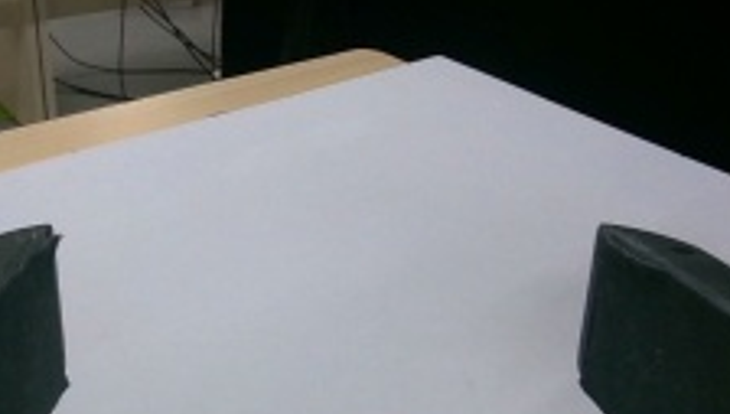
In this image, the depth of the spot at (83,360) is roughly 31.4 cm.
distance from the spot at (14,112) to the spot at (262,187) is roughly 165.4 cm
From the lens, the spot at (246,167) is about 48.7 cm away.
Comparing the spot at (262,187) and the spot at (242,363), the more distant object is the spot at (262,187).
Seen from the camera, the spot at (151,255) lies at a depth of 38.9 cm.
